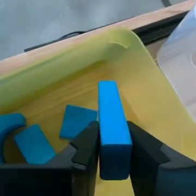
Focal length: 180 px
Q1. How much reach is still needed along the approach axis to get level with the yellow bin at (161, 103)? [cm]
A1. 5.6

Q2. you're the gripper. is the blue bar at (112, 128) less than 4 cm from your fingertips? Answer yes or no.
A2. yes

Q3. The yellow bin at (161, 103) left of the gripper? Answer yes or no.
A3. no

